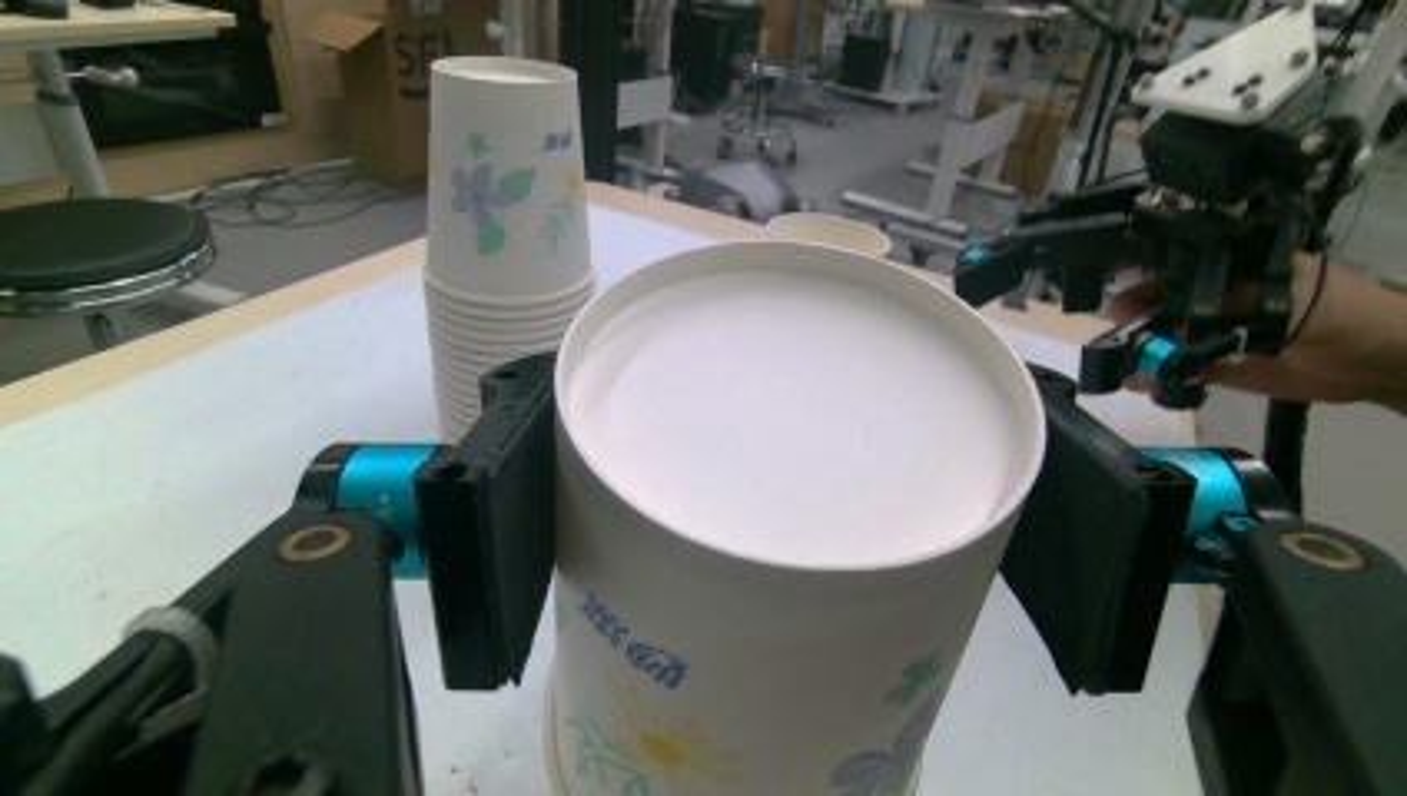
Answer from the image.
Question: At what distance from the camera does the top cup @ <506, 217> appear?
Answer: 26.8 centimetres

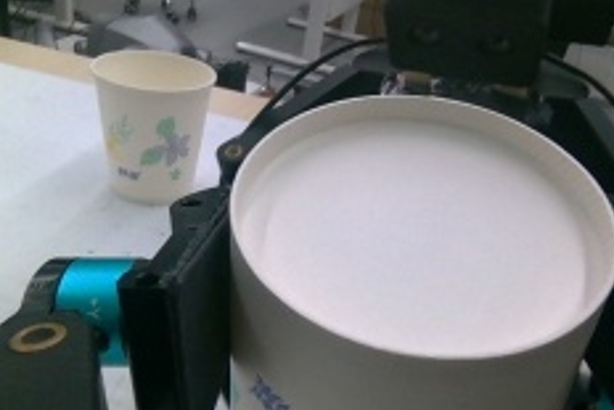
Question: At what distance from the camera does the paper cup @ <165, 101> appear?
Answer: 32.9 centimetres

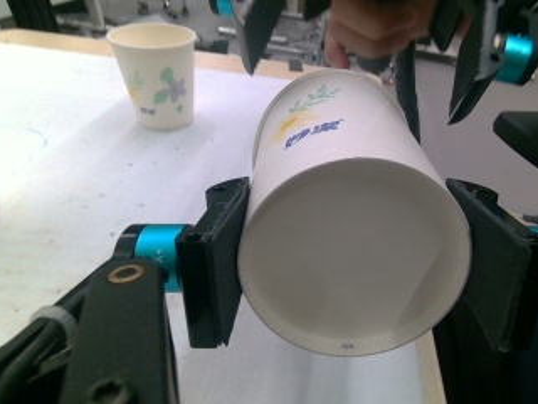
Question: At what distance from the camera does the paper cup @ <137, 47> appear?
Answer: 29.4 centimetres

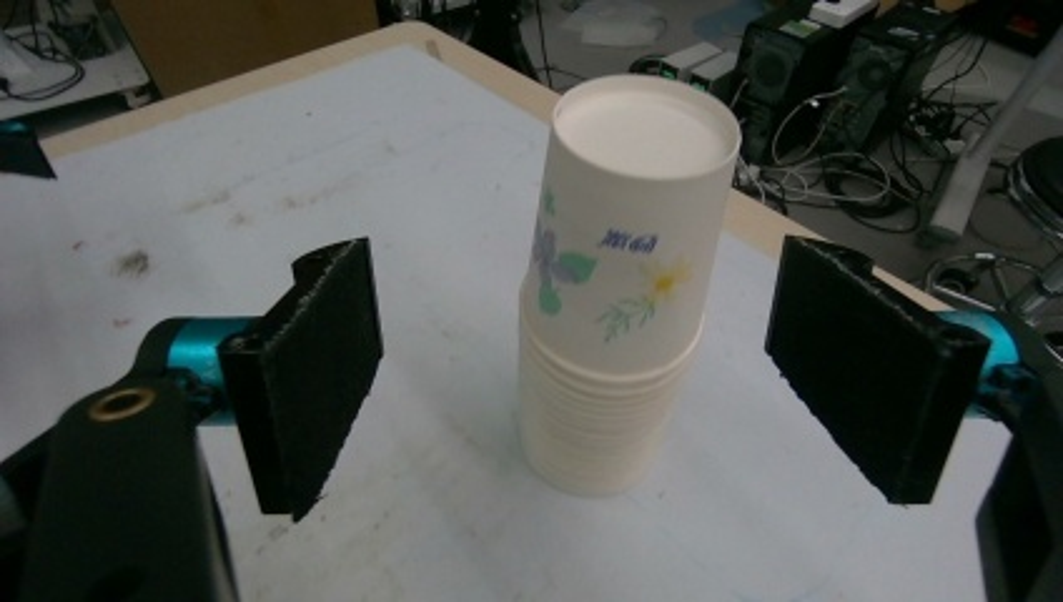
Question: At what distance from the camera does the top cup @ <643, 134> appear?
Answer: 15.4 centimetres

